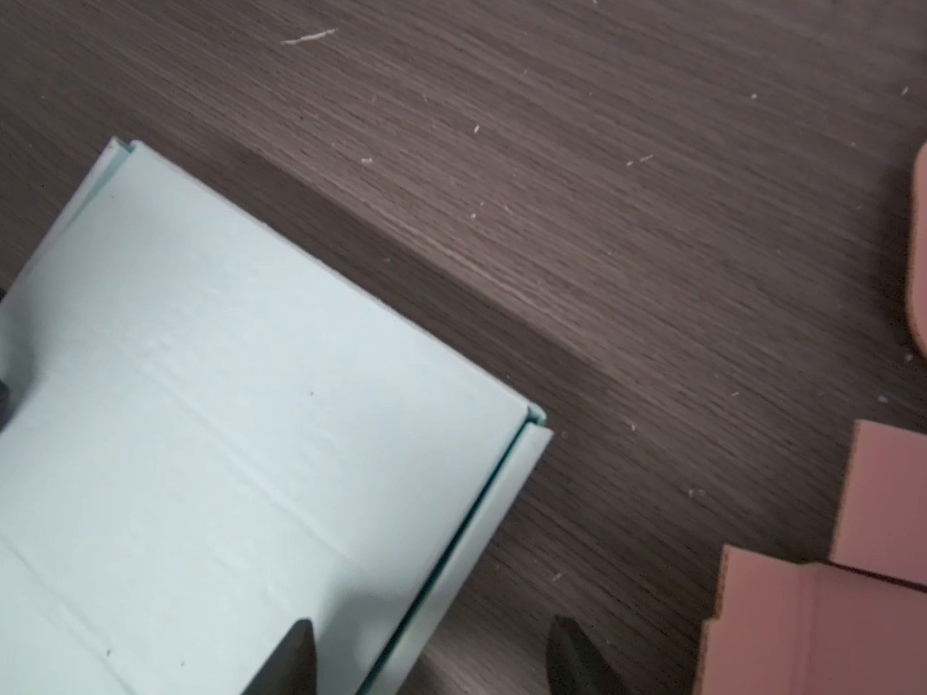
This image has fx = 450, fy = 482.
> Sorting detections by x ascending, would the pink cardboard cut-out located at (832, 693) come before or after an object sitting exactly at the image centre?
after
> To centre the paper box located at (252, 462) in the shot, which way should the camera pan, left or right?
left
